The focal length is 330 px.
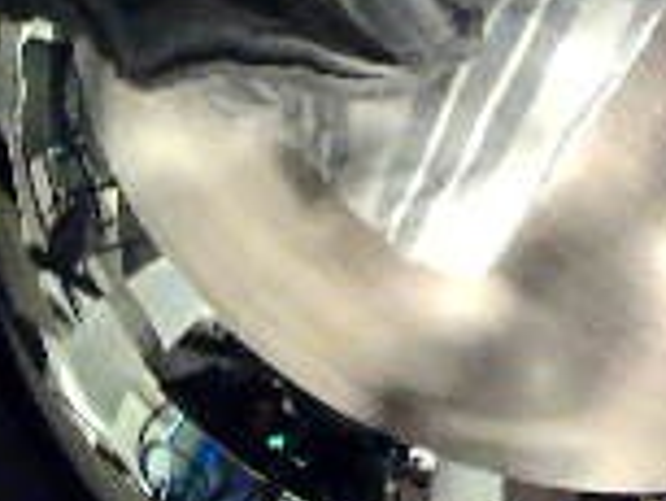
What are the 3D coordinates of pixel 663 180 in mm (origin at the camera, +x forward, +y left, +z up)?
(106, -160, 23)

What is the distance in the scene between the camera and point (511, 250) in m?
0.173

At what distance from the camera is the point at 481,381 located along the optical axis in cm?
24.4

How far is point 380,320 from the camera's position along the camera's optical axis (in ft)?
0.828

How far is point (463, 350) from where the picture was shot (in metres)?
0.233

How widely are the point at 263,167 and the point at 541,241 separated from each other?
0.184 metres

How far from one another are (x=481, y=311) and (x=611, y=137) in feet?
0.452

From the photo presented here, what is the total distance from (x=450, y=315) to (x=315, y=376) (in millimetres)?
171

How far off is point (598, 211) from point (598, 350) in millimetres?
113

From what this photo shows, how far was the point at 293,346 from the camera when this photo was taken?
329mm

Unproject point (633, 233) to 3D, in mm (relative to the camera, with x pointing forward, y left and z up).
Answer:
(130, -154, -3)

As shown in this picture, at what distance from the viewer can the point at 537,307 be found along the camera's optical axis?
0.608 ft

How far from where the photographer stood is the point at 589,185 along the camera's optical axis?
12.9 cm

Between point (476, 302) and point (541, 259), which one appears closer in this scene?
point (541, 259)

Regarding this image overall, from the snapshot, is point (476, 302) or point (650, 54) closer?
point (650, 54)

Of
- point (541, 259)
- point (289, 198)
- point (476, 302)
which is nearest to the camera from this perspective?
point (541, 259)

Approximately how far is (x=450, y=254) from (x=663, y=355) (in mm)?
192

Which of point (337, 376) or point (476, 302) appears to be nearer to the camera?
point (476, 302)

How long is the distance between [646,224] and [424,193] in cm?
12.8

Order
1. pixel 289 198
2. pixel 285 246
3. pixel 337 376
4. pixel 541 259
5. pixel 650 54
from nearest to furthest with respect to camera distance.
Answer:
pixel 650 54 → pixel 541 259 → pixel 289 198 → pixel 285 246 → pixel 337 376

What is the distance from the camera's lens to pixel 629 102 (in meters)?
0.097

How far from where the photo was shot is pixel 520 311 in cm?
19.3

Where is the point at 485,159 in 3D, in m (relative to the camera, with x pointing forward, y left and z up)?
(0.106, -0.051, 0.031)
